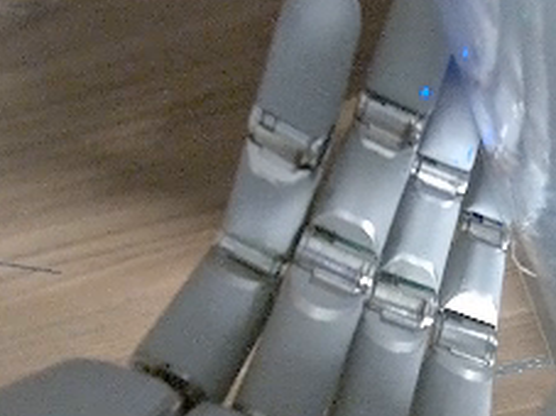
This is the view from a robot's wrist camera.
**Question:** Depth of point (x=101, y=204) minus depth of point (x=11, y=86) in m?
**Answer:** About 0.03 m further away.

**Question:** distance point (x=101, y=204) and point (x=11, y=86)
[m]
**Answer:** Roughly 0.04 m.

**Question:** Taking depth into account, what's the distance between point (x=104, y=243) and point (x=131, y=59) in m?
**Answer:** I get 0.07 m.

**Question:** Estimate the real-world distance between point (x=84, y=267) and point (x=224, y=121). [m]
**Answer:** approx 0.08 m

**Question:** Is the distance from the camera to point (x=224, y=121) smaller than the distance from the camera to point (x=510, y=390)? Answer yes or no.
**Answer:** yes

